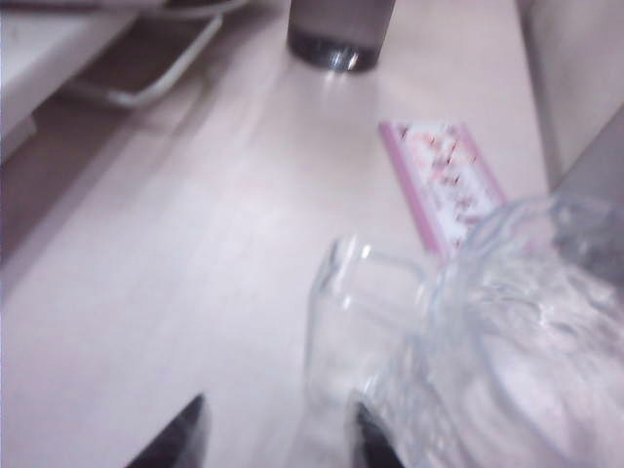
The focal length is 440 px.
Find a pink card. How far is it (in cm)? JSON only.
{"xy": [448, 179], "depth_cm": 25.9}
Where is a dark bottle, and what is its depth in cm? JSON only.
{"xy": [341, 33], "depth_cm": 29.8}
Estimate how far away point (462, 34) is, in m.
0.39
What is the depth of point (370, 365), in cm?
17.9
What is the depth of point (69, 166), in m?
0.21
